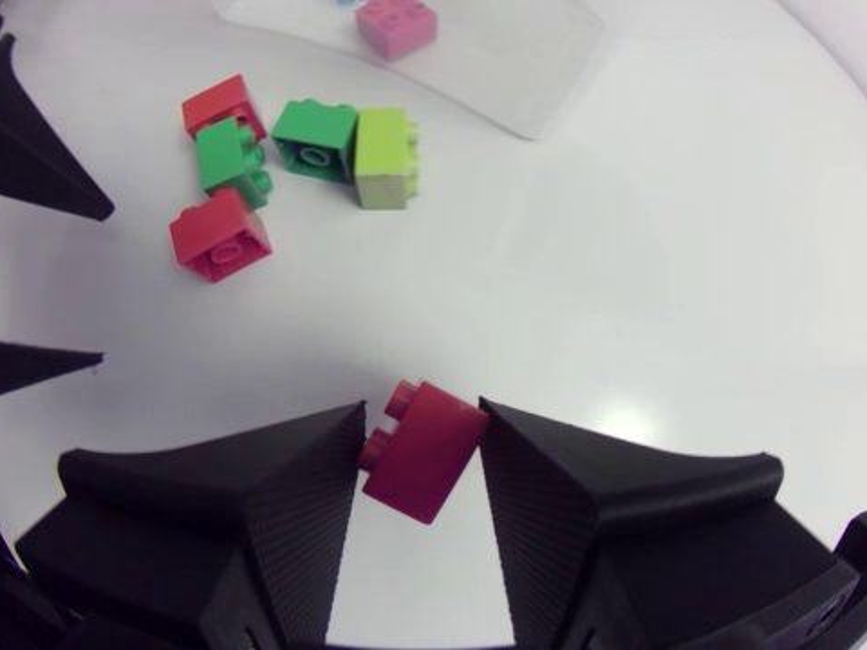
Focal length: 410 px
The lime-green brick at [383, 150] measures 23 millimeters across.
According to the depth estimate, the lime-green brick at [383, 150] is 144 millimeters from the camera.
